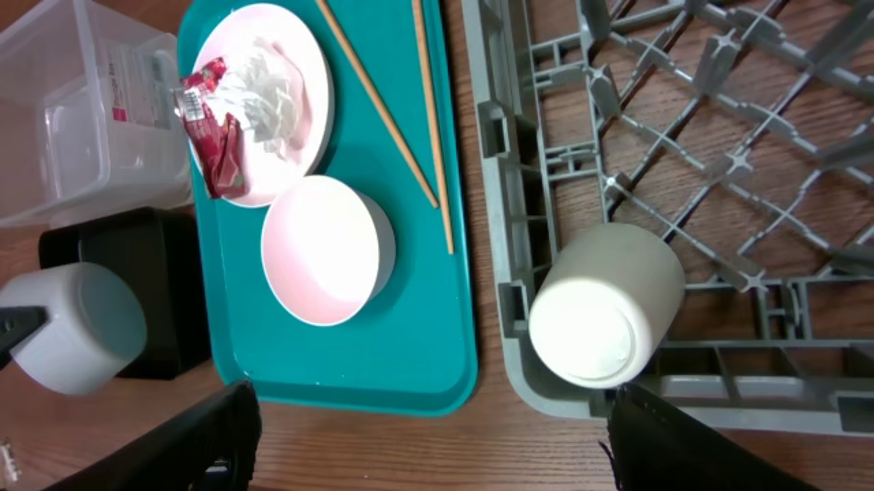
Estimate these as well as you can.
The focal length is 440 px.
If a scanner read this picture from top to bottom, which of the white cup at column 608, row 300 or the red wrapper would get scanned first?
the red wrapper
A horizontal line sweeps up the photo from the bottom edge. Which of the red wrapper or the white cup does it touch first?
the white cup
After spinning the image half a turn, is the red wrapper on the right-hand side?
yes
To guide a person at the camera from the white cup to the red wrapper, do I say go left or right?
left
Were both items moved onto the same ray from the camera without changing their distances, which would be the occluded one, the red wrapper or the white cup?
the red wrapper
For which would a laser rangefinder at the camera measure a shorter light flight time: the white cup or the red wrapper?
the white cup
